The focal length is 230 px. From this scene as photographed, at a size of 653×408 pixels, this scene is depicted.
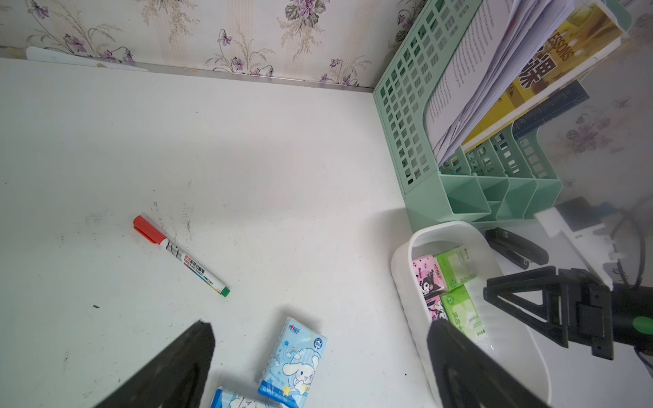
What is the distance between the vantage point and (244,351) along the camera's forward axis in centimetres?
27.1

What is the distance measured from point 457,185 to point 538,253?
0.210 m

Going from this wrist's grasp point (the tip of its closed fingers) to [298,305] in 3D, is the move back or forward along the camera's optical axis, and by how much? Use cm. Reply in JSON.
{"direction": "forward", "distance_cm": 21.4}

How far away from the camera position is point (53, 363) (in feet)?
0.726

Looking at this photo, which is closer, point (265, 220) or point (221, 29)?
point (265, 220)

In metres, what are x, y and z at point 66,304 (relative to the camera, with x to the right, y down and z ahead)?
(-0.269, 0.101, 0.240)

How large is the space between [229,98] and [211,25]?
10.8 cm

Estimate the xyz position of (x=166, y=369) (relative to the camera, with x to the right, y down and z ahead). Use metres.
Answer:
(-0.047, 0.047, 0.068)

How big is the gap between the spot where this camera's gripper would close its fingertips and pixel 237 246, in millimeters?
247

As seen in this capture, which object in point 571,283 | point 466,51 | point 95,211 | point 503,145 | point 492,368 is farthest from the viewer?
point 503,145

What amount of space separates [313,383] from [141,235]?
272 mm

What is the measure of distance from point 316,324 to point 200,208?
8.52 inches

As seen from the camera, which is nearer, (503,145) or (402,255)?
(402,255)

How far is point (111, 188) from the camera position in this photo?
294mm

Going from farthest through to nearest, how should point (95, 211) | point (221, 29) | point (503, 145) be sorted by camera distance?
point (503, 145) → point (221, 29) → point (95, 211)

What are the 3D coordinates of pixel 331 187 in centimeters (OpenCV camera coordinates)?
(1.5, -2.2, 39.7)

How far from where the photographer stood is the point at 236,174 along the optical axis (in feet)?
1.160

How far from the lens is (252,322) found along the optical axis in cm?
28.5

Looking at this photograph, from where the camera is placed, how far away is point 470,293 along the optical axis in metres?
0.364

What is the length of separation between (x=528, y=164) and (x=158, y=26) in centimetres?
72.3

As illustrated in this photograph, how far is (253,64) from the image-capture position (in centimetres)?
45.2

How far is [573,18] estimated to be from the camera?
1.009ft

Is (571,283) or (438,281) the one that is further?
(438,281)

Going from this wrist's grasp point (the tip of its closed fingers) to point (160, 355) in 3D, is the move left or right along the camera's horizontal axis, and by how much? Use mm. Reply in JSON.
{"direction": "left", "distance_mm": 52}

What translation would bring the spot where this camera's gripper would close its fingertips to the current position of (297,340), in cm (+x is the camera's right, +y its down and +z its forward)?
(-3.0, 10.2, 17.2)

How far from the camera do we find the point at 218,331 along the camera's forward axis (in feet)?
0.889

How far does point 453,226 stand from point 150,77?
538 millimetres
